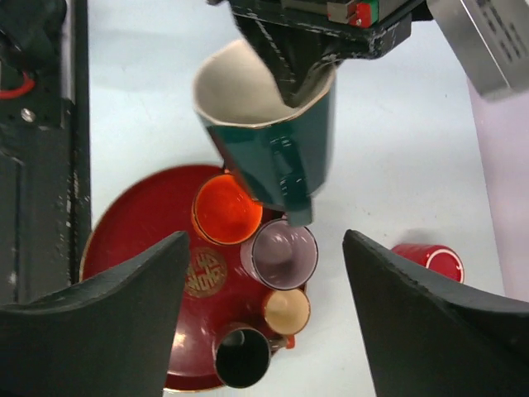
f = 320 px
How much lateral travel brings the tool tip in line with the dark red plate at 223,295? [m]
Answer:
Roughly 0.063m to the left for the dark red plate at 223,295.
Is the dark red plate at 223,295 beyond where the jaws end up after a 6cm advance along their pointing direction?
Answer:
yes
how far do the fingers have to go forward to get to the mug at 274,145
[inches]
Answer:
Around 2.4in forward.
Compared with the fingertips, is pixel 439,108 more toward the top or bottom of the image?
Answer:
Pixel 439,108 is nearer the top of the image than the fingertips.
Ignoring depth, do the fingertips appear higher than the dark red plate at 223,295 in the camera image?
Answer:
Yes.
